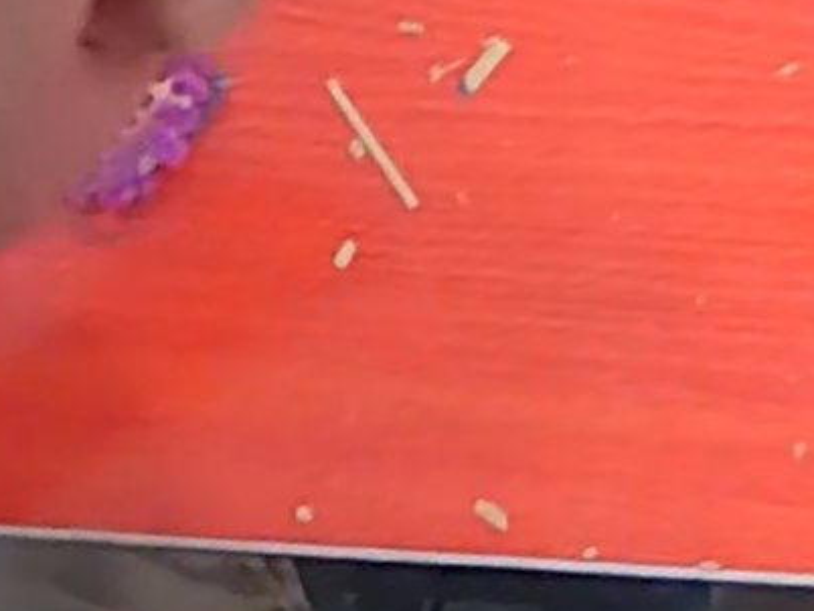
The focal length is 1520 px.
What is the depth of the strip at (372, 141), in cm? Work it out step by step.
Endpoints: (326, 82), (414, 212)
Actual size: about 4.0 cm
Size in pixels = sqrt((414 - 326)^2 + (212 - 82)^2) = 157 px
Depth = focal length * actual size / size in pixels = 1520 * 4.0 / 157 = 38.7 cm
